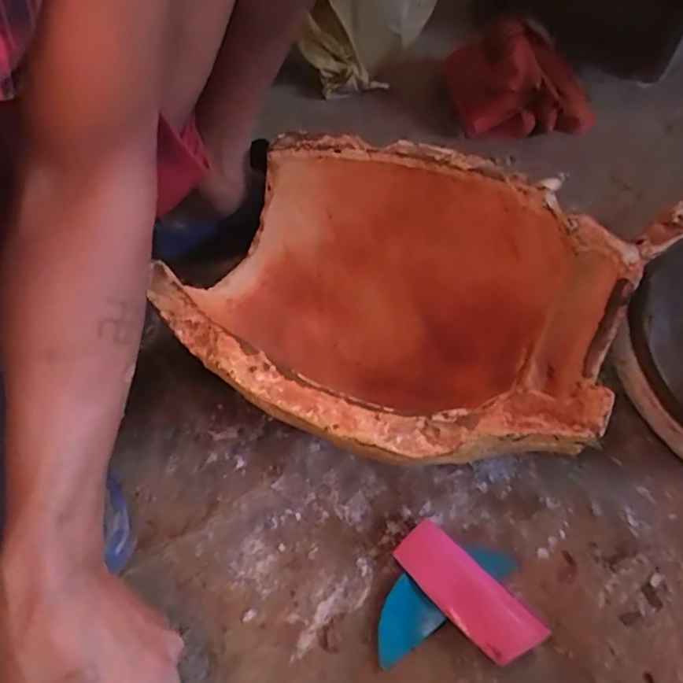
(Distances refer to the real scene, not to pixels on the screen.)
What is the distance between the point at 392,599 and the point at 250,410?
0.201 meters

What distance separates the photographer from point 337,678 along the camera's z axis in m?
0.360

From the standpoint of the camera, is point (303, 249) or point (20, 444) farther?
point (303, 249)

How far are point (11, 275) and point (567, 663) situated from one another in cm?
43.0

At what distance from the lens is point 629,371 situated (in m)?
0.450

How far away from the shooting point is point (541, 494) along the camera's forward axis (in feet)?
1.444

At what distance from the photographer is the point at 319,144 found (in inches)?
19.48

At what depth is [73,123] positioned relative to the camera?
0.270 m

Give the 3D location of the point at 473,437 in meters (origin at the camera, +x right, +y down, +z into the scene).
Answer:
(0.075, 0.055, 0.305)

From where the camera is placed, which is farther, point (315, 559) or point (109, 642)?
point (315, 559)

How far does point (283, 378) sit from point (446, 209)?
0.834 ft

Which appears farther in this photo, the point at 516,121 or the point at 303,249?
the point at 516,121

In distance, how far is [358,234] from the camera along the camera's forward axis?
536mm

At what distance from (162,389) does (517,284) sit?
1.091 feet

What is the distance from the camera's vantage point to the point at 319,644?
0.373 m

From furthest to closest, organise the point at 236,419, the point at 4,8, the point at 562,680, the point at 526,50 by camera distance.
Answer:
1. the point at 526,50
2. the point at 236,419
3. the point at 562,680
4. the point at 4,8

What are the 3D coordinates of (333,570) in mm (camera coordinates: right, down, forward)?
(-6, 172, 404)

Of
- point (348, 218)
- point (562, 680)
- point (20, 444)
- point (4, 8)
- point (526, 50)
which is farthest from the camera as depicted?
point (526, 50)

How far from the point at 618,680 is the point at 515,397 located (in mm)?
213

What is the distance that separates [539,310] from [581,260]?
0.164 ft

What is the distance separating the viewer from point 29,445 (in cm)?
29.3

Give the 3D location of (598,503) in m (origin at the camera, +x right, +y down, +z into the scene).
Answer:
(0.206, 0.130, 0.431)

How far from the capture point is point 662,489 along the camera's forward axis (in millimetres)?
438
